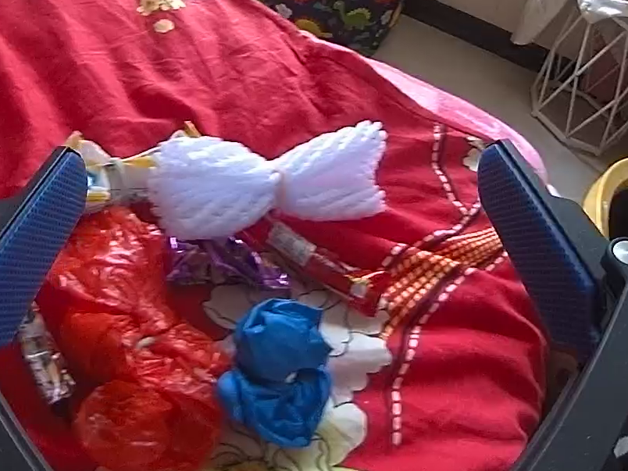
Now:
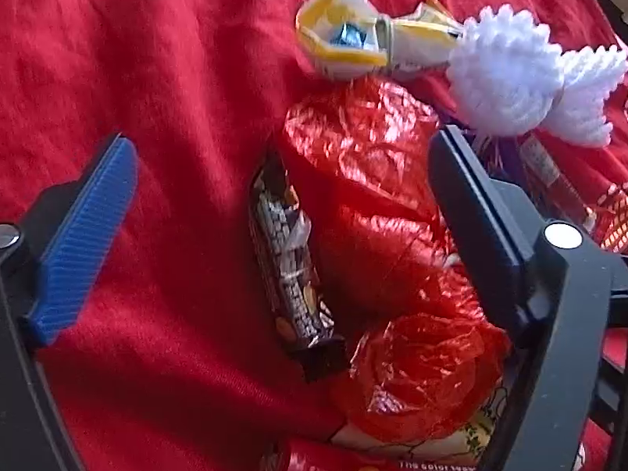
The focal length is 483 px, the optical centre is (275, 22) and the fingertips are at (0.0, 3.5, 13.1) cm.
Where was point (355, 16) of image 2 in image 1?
[91, 163]
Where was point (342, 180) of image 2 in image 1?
[63, 290]
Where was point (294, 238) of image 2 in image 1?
[32, 331]
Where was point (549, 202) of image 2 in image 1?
[308, 279]
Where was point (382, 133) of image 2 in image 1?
[104, 252]
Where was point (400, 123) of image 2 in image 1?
[121, 242]
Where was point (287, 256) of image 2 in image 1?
[29, 343]
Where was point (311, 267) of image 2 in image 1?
[48, 350]
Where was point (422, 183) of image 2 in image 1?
[128, 286]
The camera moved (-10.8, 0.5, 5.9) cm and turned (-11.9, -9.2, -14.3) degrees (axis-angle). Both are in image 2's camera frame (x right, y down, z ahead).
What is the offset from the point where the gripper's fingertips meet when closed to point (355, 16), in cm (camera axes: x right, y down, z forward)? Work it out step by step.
In image 1: (91, 163)
Lens distortion: too large to triangulate
Depth ~ 21.1 cm
Right of the camera = (x - centre x) * depth / focal length = (355 - 275) * 21.1 / 483 = 3.5 cm
Down from the camera = (y - centre y) * depth / focal length = (16 - 22) * 21.1 / 483 = -0.3 cm
Offset = (right, down, depth) - fingertips = (3.5, -0.3, 21.1) - (0.0, 3.5, 13.1) = (3.5, -3.8, 8.0) cm
Would closing now pinch that exact spot? no
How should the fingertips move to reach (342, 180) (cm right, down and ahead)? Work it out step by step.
In image 1: (63, 290)
Lens distortion: too large to triangulate
Depth ~ 15.0 cm
Right of the camera ~ 2.2 cm
Down from the camera ~ 5.1 cm
Offset = (right, down, depth) - fingertips = (2.2, 5.1, 15.0) - (0.0, 3.5, 13.1) = (2.2, 1.6, 1.9) cm
Would closing now pinch that exact spot? no
